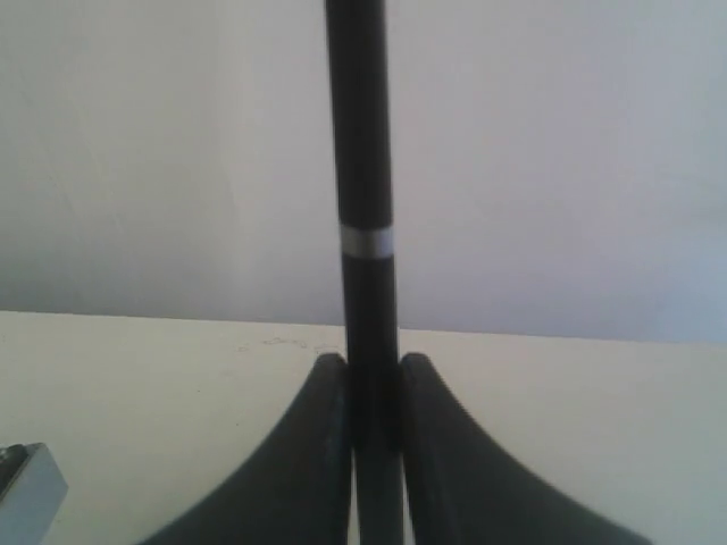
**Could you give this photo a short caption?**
A long black rod with a grey band runs up the middle of the view, in front of a beige surface and a pale wall.

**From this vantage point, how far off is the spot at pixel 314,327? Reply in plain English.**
The distance from the camera to the spot at pixel 314,327 is 21.3 inches.

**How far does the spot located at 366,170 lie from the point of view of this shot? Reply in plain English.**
The spot located at 366,170 has a depth from the camera of 3.6 inches.

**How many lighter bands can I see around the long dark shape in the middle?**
One

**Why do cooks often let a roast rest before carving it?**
Resting lets the juices settle back into the meat so less runs out when it is cut.

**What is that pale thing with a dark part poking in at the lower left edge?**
A light grey, box-like object

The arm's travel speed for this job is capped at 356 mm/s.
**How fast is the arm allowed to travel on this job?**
The arm may travel at up to 356 mm/s.

